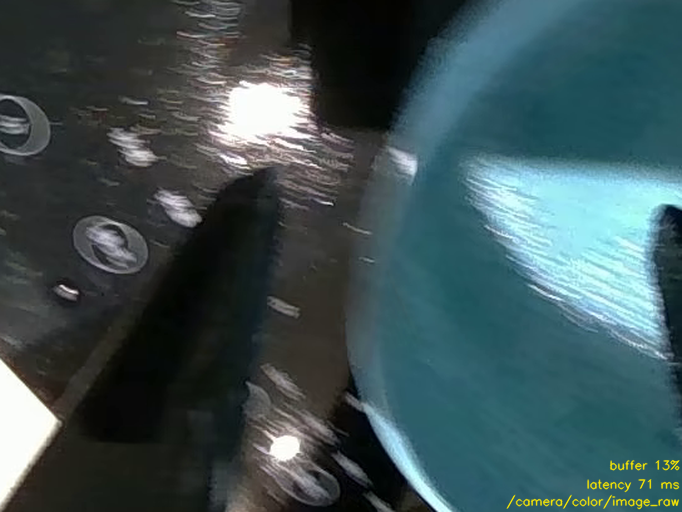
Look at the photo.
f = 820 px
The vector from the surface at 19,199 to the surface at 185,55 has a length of 0.053 metres.
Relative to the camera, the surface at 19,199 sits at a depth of 0.179 metres.
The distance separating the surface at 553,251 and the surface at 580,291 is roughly 0.011 metres.
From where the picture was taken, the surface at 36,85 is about 0.163 metres away.
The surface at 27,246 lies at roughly 0.185 metres from the camera.
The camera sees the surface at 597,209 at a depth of 0.152 metres.
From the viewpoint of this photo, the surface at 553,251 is 0.157 metres away.
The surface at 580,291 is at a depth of 0.161 metres.
